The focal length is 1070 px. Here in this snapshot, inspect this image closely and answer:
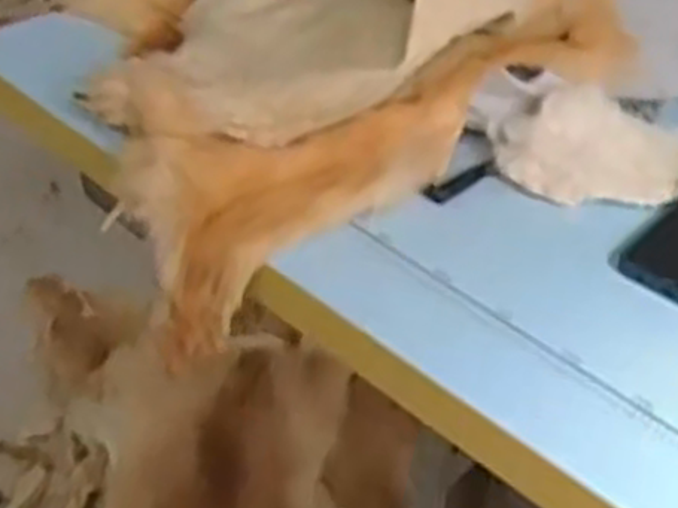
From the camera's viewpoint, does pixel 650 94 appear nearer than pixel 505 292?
No

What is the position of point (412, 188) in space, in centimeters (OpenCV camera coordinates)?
(4.9, -4.4, 71.7)

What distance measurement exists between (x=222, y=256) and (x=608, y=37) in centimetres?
32.2

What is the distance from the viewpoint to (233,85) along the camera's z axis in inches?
27.95

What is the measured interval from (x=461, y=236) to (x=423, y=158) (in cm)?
7.1

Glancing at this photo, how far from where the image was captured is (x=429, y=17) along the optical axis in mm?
667

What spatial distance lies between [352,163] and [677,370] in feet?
0.842

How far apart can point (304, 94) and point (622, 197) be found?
0.225 meters

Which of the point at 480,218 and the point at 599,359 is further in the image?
the point at 480,218

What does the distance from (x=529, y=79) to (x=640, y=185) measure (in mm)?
113

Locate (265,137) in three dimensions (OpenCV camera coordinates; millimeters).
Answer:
(-47, -76, 706)

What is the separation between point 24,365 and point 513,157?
1049 mm

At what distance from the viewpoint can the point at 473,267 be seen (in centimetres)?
67.2

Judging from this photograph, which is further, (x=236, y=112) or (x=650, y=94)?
(x=650, y=94)

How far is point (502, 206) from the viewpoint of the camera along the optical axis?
2.332 feet

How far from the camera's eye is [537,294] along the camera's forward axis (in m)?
0.652

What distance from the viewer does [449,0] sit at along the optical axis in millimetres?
666

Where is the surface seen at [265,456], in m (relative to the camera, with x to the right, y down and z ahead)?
(-0.081, 0.235, 1.314)

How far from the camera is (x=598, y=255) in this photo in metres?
0.673

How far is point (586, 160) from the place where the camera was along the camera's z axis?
0.728 m

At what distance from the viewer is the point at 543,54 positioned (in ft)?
2.495

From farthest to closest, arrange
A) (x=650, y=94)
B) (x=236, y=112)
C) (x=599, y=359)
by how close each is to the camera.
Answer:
(x=650, y=94)
(x=236, y=112)
(x=599, y=359)

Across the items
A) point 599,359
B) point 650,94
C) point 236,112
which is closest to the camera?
point 599,359
